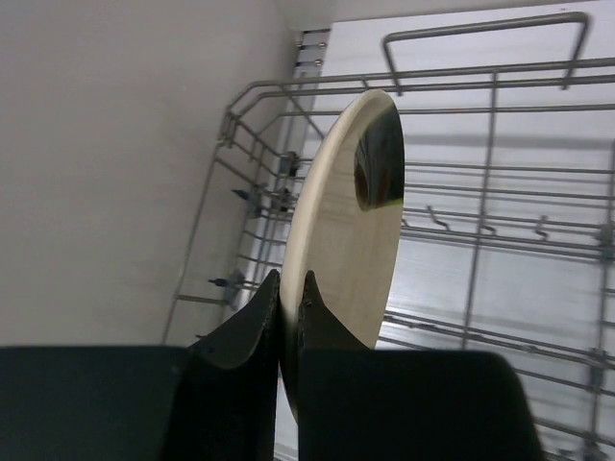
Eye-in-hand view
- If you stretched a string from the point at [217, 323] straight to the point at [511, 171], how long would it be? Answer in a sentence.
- Taking depth into account, the point at [217, 323] and the point at [511, 171] are 370 mm apart.
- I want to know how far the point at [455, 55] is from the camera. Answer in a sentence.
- From where the picture was taken, the point at [455, 55] is about 473 mm away.
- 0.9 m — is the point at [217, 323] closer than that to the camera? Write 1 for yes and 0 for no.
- 1
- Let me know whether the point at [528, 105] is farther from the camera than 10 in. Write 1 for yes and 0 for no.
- 1
